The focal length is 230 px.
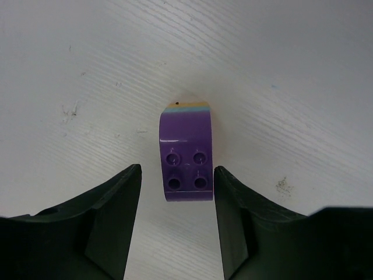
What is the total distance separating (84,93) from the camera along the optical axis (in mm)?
185

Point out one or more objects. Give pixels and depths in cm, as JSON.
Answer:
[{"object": "purple brick", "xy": [186, 152], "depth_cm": 13.5}]

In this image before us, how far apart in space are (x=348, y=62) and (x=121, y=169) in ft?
0.66

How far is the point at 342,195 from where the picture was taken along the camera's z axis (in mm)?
202

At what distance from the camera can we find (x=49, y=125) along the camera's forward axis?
196 mm

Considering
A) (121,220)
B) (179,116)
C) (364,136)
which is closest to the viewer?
(121,220)

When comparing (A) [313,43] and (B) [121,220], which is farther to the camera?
(A) [313,43]

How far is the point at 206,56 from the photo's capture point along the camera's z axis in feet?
0.56

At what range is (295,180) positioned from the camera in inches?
7.87

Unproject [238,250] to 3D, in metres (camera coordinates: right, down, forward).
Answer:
(0.018, 0.037, 0.077)

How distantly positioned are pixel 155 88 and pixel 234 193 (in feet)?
0.38

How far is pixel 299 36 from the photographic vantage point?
16.5cm

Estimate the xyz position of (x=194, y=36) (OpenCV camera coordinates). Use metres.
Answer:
(0.007, -0.080, 0.168)

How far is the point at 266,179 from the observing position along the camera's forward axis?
0.659 ft

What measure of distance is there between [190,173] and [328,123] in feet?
0.42

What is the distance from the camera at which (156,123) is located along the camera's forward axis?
19.0cm

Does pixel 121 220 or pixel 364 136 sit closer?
pixel 121 220

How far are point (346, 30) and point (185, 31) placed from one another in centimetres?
11.5
